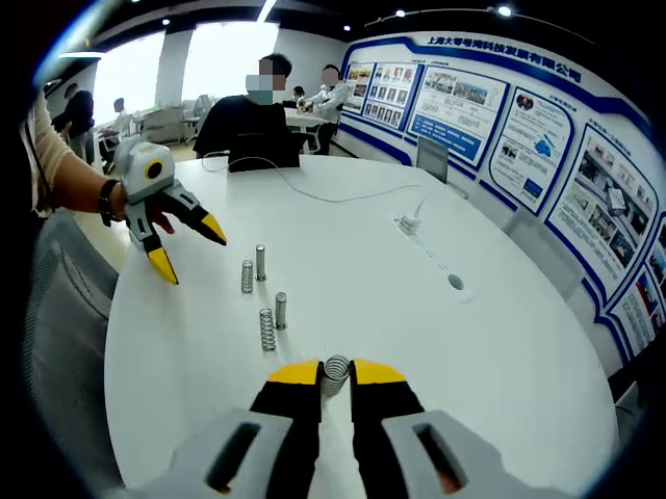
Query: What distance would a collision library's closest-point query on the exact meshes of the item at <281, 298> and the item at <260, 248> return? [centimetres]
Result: roughly 7 cm
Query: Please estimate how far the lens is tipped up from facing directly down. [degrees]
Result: roughly 52°
